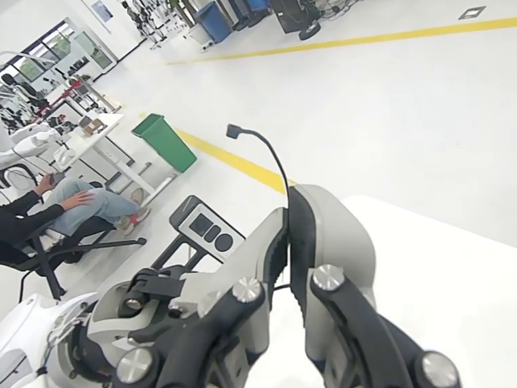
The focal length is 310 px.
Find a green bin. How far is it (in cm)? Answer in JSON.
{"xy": [156, 131], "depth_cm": 235.5}
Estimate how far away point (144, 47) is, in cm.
587.2
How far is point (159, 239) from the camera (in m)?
2.09
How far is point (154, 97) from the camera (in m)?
4.68
